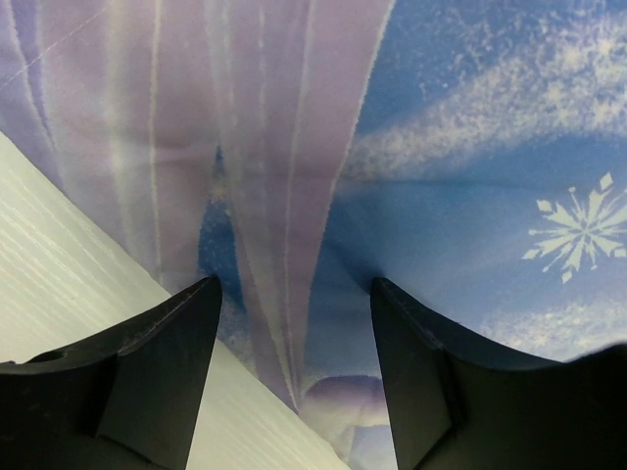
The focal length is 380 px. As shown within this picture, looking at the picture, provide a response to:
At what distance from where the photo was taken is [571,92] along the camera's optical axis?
0.401 ft

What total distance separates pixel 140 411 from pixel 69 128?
0.088 m

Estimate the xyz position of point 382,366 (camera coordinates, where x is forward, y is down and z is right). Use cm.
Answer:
(12.7, 4.2, 2.4)

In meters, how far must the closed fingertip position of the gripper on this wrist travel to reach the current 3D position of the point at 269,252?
0.019

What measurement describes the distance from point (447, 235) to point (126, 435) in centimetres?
11.6

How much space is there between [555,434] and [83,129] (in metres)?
0.135

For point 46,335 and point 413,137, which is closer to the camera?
point 413,137

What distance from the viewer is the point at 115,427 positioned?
0.232 feet

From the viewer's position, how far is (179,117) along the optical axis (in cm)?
11.8

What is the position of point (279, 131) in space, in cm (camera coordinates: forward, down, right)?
(12.2, -3.5, -1.0)

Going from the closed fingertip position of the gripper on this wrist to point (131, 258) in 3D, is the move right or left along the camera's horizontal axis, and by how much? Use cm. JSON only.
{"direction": "left", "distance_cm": 6.0}

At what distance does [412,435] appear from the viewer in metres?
0.091

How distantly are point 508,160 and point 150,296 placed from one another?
14.0 cm

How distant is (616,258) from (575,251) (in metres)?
0.018

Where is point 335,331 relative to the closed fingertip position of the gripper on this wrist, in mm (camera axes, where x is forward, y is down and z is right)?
(5, 20, 16)

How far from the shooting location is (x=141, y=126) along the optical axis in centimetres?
11.8

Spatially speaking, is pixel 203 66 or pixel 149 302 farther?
pixel 149 302

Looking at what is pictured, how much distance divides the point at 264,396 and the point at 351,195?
0.100 meters

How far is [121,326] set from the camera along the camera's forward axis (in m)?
0.093

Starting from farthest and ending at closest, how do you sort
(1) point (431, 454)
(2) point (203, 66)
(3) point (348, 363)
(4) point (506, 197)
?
(3) point (348, 363), (4) point (506, 197), (2) point (203, 66), (1) point (431, 454)

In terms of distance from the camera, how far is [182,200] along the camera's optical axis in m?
0.128

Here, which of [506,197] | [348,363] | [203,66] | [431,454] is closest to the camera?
[431,454]

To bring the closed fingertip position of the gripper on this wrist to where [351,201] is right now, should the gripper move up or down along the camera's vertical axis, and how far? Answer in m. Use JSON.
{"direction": "up", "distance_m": 0.031}

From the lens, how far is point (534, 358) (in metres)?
0.072

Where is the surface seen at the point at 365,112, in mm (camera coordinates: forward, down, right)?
(122, -41, 18)

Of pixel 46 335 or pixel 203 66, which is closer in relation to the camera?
pixel 203 66

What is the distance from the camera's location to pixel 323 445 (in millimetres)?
186
